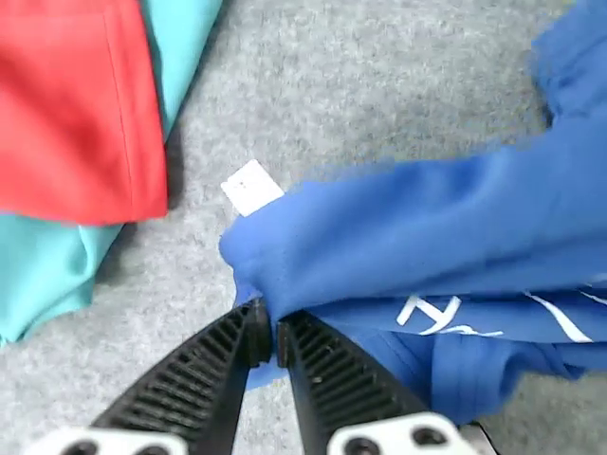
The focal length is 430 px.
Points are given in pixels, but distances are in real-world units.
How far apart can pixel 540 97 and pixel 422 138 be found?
54 millimetres

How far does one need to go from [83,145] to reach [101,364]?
0.128 meters

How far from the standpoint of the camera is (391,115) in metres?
0.205

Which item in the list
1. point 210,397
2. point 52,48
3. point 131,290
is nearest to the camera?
point 210,397

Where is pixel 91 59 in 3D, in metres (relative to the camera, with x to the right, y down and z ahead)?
(-0.090, -0.074, 0.194)

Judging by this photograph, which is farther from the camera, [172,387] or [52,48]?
[52,48]

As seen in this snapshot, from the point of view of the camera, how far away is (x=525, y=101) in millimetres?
197

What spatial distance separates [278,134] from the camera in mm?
213

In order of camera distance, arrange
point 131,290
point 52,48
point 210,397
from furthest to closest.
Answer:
1. point 131,290
2. point 52,48
3. point 210,397

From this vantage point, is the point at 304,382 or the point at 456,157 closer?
the point at 304,382

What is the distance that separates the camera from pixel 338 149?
0.211m

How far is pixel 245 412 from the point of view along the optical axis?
241mm

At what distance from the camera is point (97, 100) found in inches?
7.80

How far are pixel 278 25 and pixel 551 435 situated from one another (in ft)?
0.805

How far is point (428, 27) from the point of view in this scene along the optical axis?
7.76 inches

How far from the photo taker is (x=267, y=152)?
8.47 inches

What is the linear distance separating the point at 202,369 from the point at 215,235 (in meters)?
0.135

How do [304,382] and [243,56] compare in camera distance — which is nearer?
[304,382]

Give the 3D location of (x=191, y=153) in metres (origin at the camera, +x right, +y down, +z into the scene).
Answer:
(-0.052, -0.036, 0.220)

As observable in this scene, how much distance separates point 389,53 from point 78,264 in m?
0.179

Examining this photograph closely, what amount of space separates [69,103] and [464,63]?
180 millimetres

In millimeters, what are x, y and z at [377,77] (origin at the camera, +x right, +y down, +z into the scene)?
(40, -69, 203)

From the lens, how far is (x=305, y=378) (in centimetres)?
9.5
